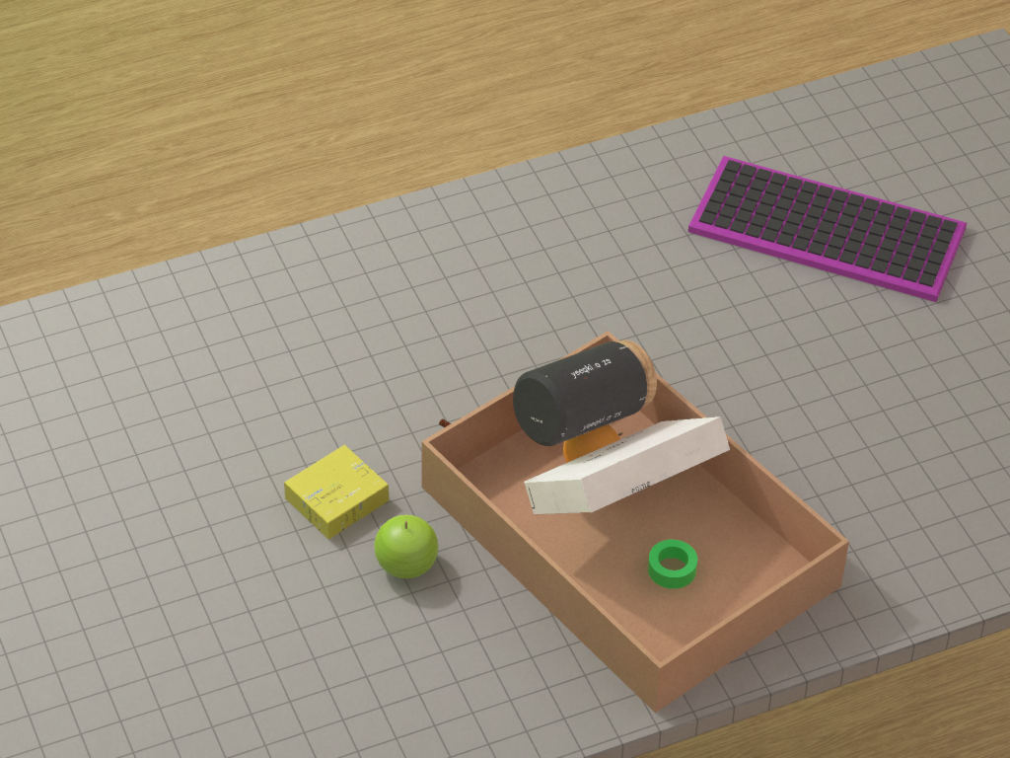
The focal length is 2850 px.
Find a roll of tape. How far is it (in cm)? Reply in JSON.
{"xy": [670, 575], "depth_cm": 295.8}
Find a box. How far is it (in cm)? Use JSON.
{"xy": [626, 466], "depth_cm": 291.3}
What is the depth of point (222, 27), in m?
4.578
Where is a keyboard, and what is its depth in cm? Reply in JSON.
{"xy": [829, 228], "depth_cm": 331.8}
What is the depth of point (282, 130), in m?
4.415
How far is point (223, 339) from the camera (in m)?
3.203
